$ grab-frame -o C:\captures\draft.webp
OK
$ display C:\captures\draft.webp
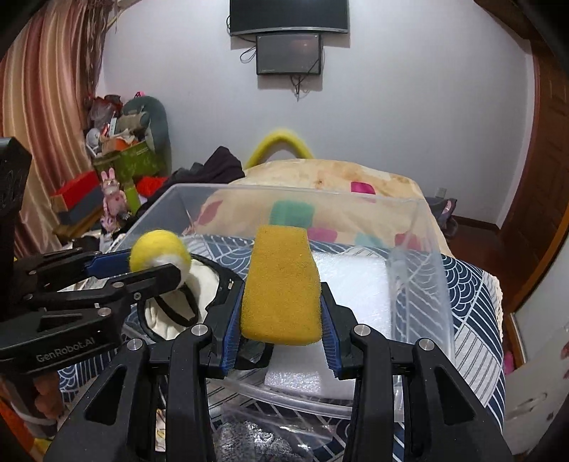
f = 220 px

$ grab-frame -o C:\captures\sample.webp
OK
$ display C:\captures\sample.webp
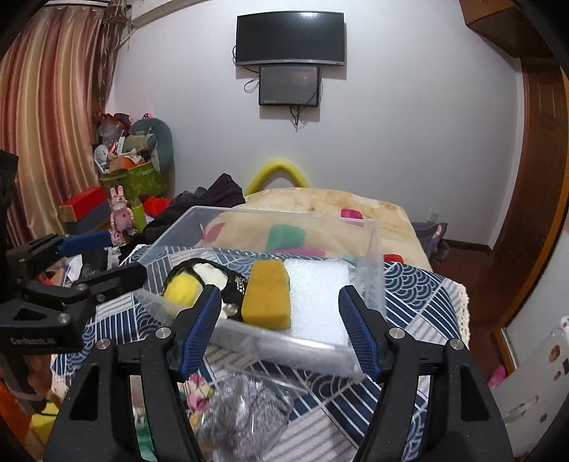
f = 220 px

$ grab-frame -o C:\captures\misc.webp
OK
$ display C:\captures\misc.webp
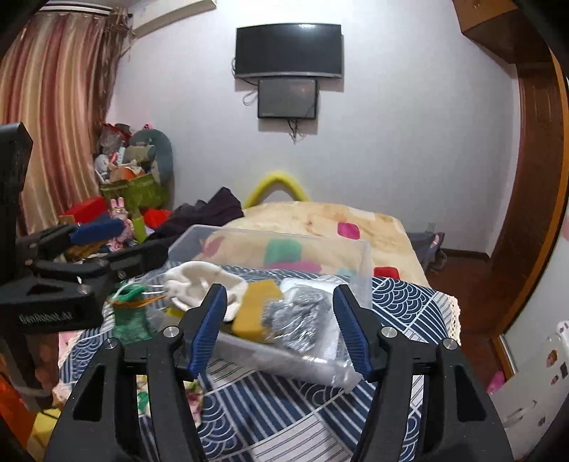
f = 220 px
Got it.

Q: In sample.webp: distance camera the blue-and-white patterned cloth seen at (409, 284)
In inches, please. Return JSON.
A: {"answer_in": 9.5}
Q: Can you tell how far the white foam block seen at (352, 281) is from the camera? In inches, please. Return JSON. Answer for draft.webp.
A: {"answer_in": 6.2}
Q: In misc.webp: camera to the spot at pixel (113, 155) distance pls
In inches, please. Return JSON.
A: {"answer_in": 54.9}
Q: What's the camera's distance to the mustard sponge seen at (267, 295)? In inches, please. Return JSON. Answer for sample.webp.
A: {"answer_in": 7.1}
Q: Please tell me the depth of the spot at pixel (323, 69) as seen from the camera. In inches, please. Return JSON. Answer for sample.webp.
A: {"answer_in": 44.2}
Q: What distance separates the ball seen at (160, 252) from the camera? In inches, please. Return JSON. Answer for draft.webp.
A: {"answer_in": 5.3}
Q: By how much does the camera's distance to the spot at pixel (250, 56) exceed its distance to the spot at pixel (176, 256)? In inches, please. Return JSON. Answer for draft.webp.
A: {"answer_in": 36.1}
